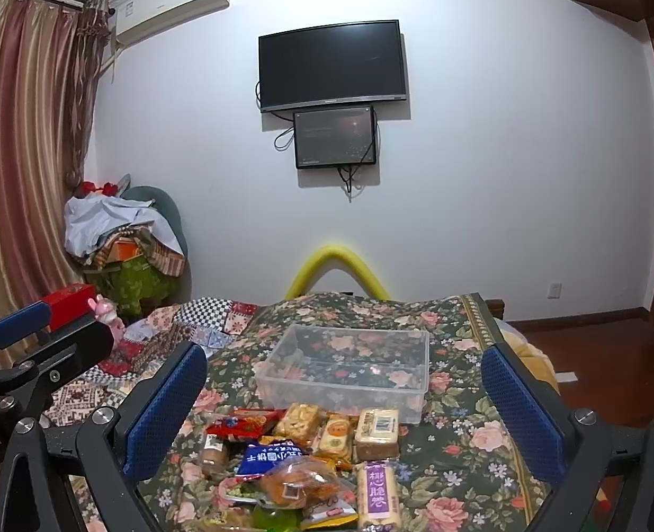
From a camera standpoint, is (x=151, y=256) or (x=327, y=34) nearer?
(x=327, y=34)

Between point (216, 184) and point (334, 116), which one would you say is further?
point (216, 184)

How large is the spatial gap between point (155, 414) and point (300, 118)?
1589 mm

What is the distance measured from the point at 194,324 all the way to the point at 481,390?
3.313ft

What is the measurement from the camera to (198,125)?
1.650 m

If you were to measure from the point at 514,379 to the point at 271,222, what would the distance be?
67.32 inches

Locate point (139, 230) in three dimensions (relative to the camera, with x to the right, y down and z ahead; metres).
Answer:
(-0.998, -0.178, 1.527)

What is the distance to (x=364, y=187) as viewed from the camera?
1.594 meters

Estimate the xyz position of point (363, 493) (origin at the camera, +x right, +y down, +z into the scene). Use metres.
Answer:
(0.037, 0.253, 0.299)

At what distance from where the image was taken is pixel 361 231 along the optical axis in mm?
1662

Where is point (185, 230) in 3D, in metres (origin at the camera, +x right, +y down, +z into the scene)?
(-0.856, -0.206, 1.839)

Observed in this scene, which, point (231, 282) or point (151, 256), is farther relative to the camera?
point (231, 282)

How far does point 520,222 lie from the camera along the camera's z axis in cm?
149.1

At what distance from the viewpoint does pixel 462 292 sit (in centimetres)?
165.9

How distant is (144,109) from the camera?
168.0 cm

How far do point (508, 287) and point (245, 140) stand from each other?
5.389ft

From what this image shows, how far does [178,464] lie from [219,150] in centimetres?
163.7

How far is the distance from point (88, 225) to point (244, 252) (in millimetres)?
943

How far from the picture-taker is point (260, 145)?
162.6 centimetres

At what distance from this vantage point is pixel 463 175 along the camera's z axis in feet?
4.864

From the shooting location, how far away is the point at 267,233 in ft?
5.759
